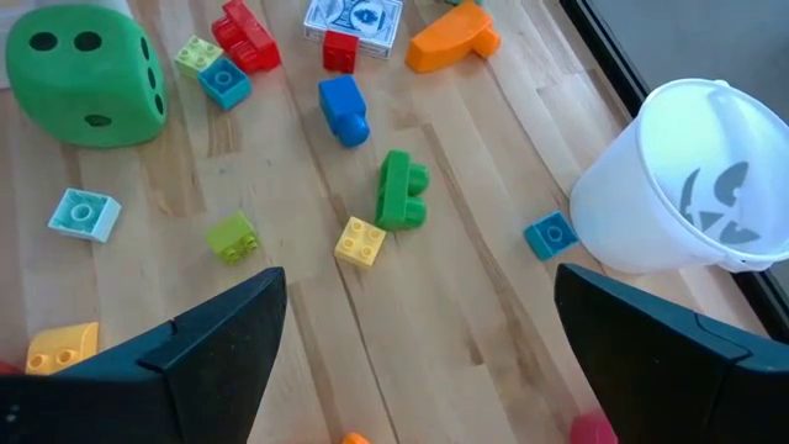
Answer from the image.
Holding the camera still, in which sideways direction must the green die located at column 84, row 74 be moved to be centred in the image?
right
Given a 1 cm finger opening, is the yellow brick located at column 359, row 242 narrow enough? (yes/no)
no
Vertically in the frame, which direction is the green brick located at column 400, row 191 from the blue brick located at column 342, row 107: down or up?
down
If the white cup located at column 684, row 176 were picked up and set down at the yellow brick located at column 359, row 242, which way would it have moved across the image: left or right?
left
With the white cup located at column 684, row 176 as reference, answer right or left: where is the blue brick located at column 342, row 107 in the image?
left
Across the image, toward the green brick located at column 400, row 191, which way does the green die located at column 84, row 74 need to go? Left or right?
right
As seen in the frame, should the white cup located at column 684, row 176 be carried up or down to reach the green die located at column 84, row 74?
up
